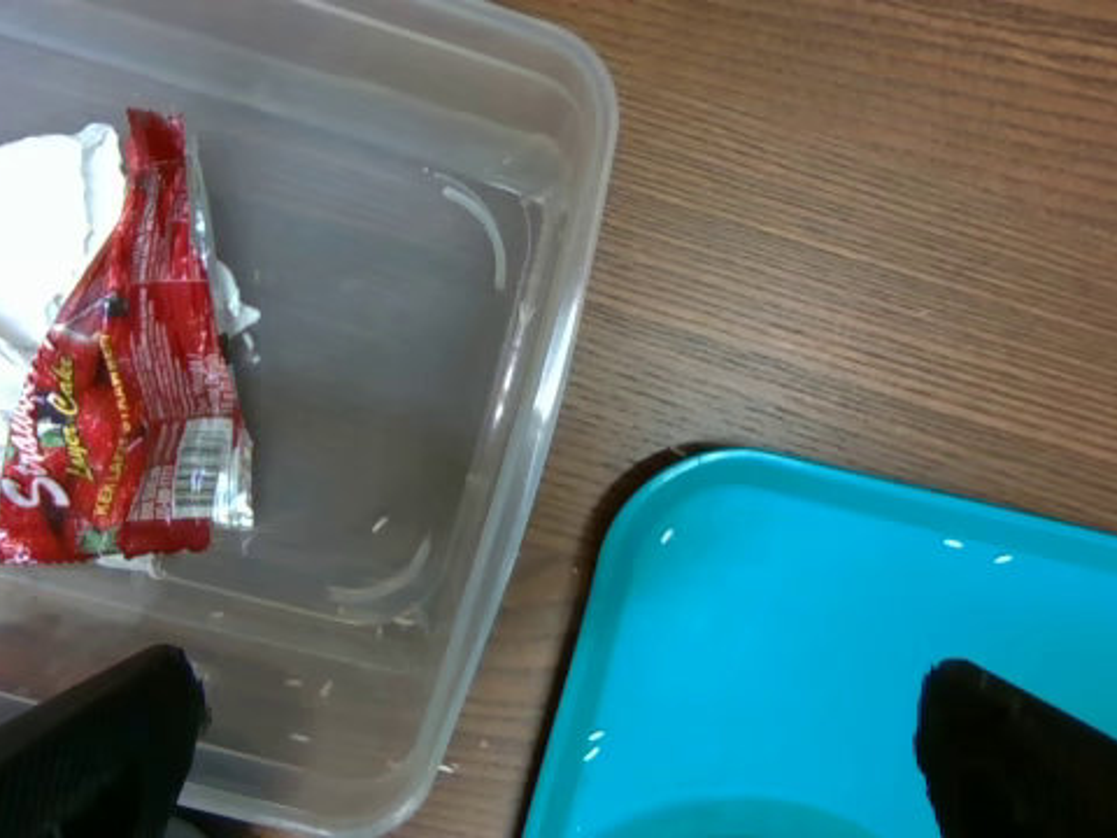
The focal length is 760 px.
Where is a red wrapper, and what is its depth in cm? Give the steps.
Pixel: (131, 450)
Opposite edges: (115, 552), (170, 118)
Apparent size = √((170 - 115)² + (552 - 118)²) = 437 px
Real size ≈ 13.0 cm
Depth = focal length · real size / apparent size = 760 · 13.0 / 437 = 22.6 cm
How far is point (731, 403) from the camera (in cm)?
27.1
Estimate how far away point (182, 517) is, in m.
0.244
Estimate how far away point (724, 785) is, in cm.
27.4
